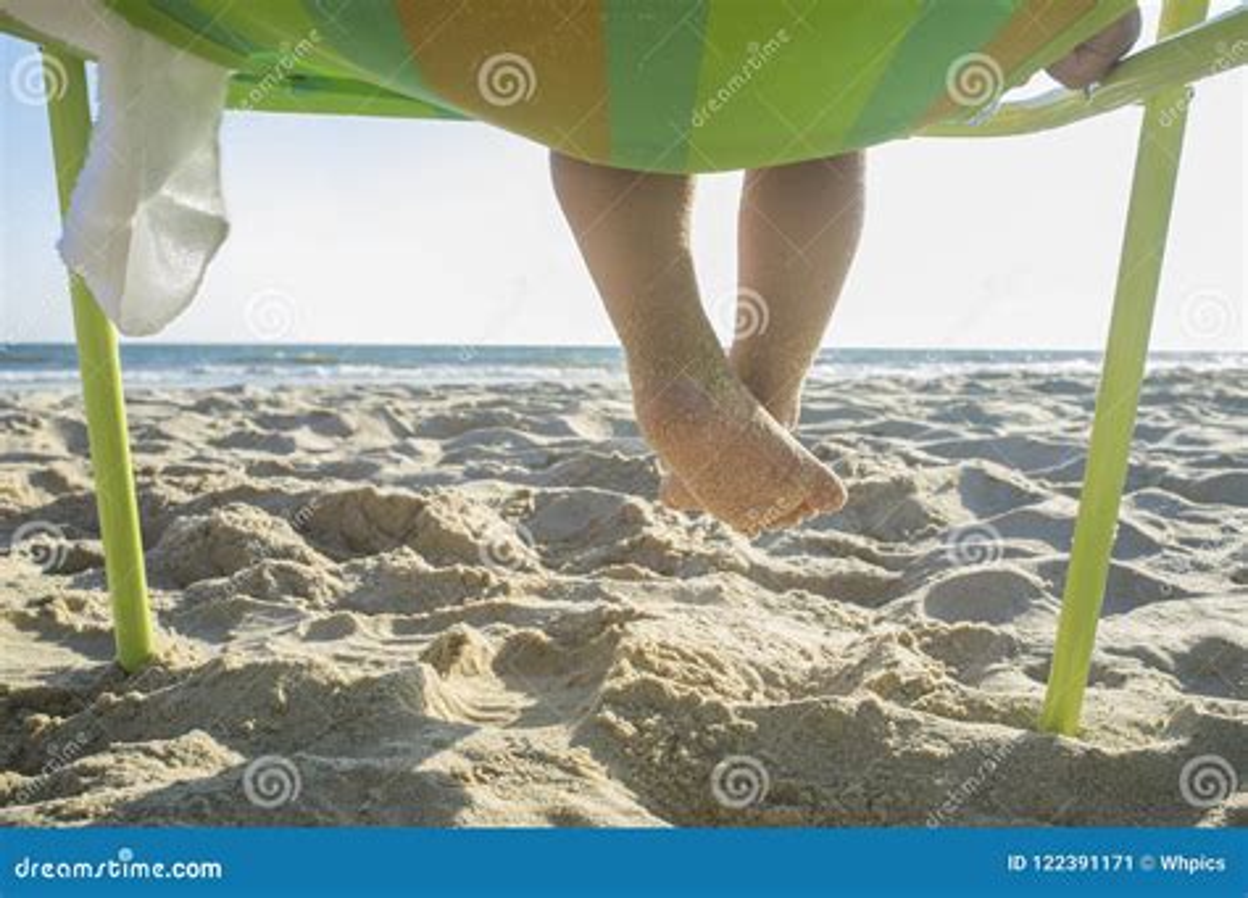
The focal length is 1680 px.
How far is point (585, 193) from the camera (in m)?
0.819
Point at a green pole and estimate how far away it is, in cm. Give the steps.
Pixel: (101, 380)
Edge pixels: (59, 53), (132, 670)
Apparent size = √((132 - 59)² + (670 - 53)²) = 621 px
True size ≈ 33.0 cm
Distance = focal length · true size / apparent size = 1680 · 33.0 / 621 = 89.3 cm
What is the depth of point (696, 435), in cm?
84.2
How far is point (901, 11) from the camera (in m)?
0.679
